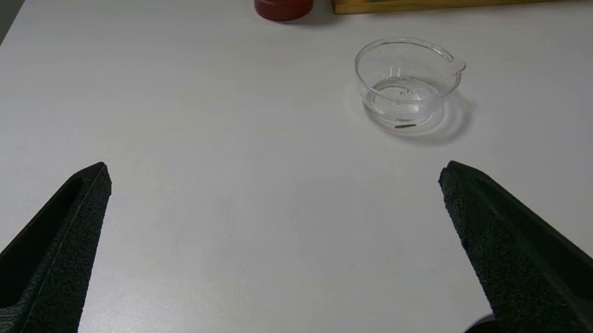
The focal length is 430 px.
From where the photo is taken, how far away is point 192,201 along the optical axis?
1.085 feet

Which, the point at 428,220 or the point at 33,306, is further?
the point at 428,220

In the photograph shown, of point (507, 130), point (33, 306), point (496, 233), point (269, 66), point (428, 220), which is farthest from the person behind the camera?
point (269, 66)

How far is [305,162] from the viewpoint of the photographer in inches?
14.16

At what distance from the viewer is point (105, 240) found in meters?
0.304

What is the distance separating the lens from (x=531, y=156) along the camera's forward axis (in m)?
0.370

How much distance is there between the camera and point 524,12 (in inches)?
19.66

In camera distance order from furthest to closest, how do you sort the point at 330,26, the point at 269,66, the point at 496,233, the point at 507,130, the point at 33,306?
1. the point at 330,26
2. the point at 269,66
3. the point at 507,130
4. the point at 496,233
5. the point at 33,306

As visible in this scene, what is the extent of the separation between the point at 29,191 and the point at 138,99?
0.132 metres

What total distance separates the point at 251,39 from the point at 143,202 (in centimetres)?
22.6

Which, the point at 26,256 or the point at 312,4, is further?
the point at 312,4

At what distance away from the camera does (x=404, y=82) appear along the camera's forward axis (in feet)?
1.384

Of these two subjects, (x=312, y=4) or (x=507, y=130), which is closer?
(x=507, y=130)

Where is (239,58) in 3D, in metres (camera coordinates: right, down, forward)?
(-0.060, -0.111, 0.443)

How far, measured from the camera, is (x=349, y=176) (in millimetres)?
352

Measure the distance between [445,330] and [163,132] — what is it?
0.893ft

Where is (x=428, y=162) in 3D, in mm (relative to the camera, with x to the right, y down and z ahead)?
(106, -3, 364)

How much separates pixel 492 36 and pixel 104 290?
443 millimetres

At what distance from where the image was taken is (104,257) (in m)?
0.297

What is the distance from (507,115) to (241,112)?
0.769 feet

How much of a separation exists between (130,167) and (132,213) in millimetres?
48

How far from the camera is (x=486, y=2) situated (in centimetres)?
50.6

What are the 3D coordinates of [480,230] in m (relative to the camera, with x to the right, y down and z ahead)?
(0.044, 0.016, 0.109)
